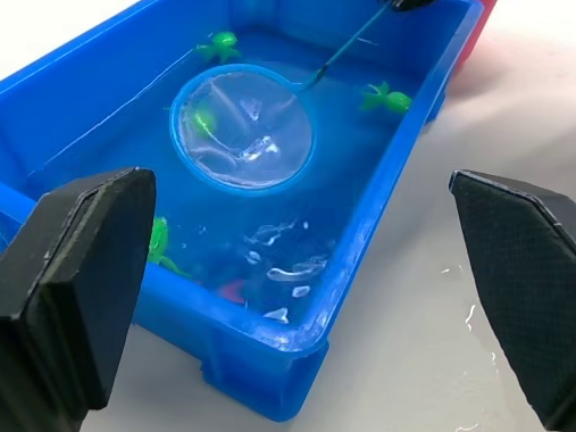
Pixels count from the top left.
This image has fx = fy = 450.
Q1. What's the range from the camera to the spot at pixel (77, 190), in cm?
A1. Depth: 7.2 centimetres.

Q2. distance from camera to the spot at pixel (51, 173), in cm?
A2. About 24.0 centimetres.

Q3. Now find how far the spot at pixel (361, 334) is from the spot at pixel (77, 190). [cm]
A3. About 17.9 centimetres, straight-line.

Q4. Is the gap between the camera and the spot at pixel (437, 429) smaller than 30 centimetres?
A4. Yes.

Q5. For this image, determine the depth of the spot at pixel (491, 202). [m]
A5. Depth: 0.084 metres.

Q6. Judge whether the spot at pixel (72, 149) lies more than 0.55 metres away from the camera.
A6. No.

